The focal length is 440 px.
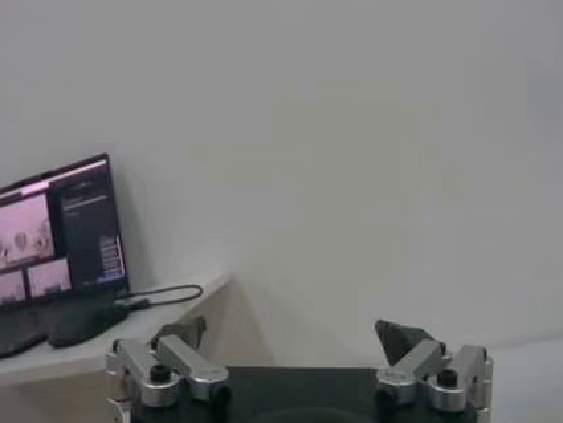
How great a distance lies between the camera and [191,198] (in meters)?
0.764

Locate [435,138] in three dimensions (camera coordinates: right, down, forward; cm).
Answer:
(22.9, -10.8, 65.4)

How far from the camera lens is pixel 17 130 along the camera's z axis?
2.785 feet

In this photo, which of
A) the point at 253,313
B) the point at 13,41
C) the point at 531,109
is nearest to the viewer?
the point at 531,109

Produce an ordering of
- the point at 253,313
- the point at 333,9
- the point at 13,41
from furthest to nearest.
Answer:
1. the point at 13,41
2. the point at 253,313
3. the point at 333,9

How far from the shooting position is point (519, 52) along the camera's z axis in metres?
0.616

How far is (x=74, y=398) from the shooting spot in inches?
33.47

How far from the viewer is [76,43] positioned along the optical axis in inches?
31.39

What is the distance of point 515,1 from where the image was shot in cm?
61.1

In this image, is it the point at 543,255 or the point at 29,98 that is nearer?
the point at 543,255

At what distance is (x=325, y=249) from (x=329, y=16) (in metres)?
0.364

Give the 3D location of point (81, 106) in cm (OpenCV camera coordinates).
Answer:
(-37.3, -19.5, 80.6)

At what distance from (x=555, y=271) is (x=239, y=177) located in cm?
50.0

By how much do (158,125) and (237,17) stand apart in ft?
0.742

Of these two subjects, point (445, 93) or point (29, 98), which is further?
point (29, 98)

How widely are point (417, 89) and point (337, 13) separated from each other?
0.560 feet

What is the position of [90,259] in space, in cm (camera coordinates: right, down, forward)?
(-34.6, 8.6, 78.1)

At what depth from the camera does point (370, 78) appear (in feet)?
2.199

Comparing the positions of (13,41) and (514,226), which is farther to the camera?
(13,41)

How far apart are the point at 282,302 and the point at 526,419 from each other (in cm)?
38.0

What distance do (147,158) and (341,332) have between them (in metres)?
0.452

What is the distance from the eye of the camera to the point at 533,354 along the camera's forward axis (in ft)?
1.974

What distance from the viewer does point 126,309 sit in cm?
57.8
